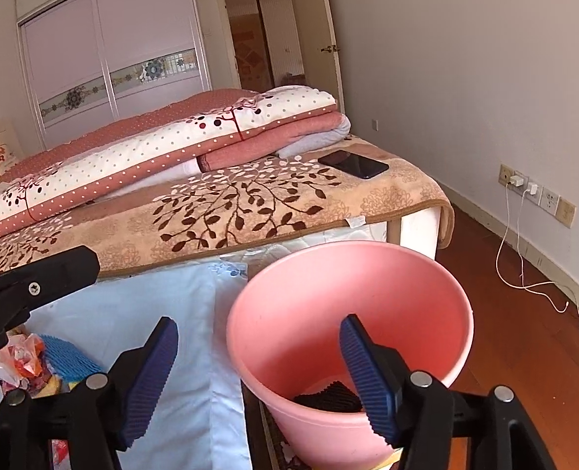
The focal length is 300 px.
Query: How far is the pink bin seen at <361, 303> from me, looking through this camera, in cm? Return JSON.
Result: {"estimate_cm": 37.6}
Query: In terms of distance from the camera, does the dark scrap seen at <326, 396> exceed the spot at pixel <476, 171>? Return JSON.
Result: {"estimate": false}
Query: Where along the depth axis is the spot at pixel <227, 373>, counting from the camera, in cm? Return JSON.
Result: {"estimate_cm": 25.6}
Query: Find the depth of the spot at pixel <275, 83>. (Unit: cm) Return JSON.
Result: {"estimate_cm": 333.2}
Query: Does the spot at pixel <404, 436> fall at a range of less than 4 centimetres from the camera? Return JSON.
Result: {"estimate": false}
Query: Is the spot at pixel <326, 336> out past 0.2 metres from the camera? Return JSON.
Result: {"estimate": true}
